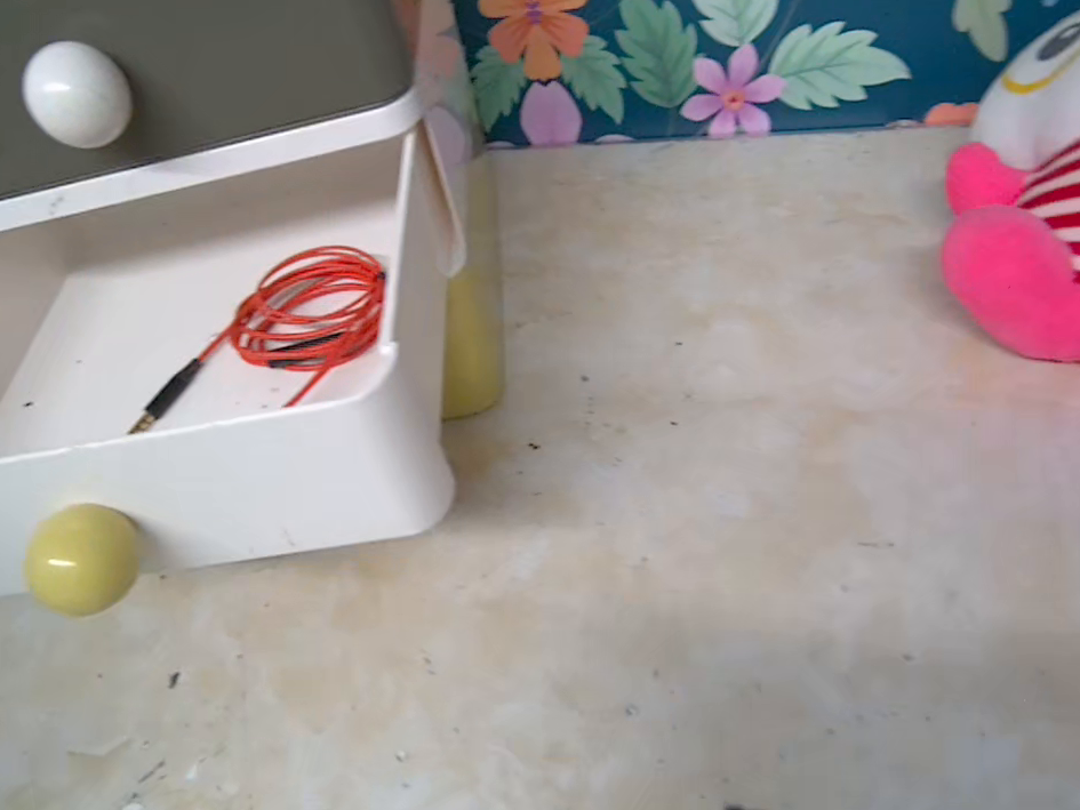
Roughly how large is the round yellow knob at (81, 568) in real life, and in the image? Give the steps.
Physical span: about 2.8 cm
Edges: (81, 504), (81, 616)
Apparent span = 616 - 504 = 112 px
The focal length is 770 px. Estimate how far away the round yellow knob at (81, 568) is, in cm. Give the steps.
Depth = focal length * physical span / apparent span = 770 * 2.8 / 112 = 19.2 cm
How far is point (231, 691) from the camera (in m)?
0.30
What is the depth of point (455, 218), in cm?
30.6
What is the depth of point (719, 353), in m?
0.36
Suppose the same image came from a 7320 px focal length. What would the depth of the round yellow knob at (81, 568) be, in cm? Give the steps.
Depth = focal length * physical span / apparent span = 7320 * 2.8 / 112 = 183.0 cm
